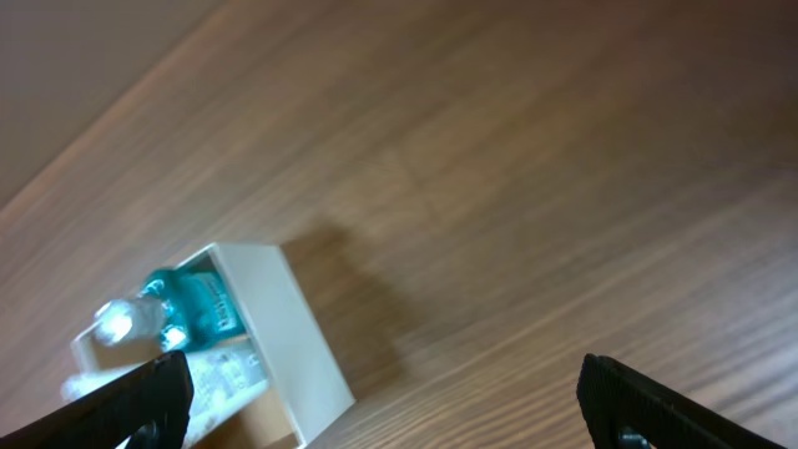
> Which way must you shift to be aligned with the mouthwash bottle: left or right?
left
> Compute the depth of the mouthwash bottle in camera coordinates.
approximately 31.2 cm
